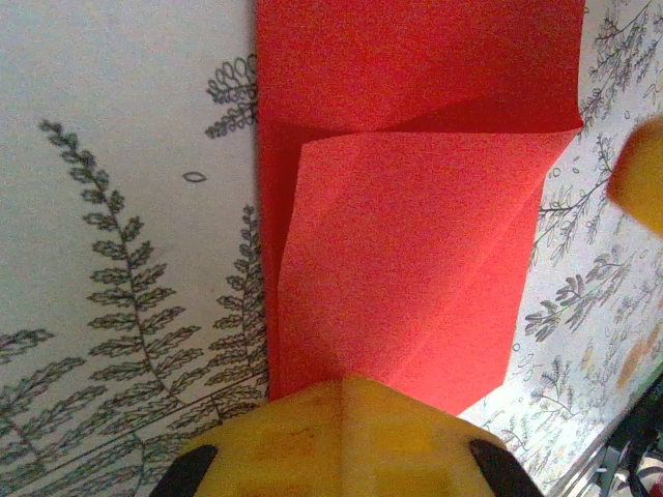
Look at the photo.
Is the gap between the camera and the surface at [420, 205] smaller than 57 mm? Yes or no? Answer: No.
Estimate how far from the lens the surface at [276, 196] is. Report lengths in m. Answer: 0.07 m.
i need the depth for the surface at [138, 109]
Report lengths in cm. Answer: 5 cm.
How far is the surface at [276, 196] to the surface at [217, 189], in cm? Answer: 1 cm.
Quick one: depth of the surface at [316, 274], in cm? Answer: 8 cm.
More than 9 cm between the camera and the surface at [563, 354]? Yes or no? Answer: Yes.
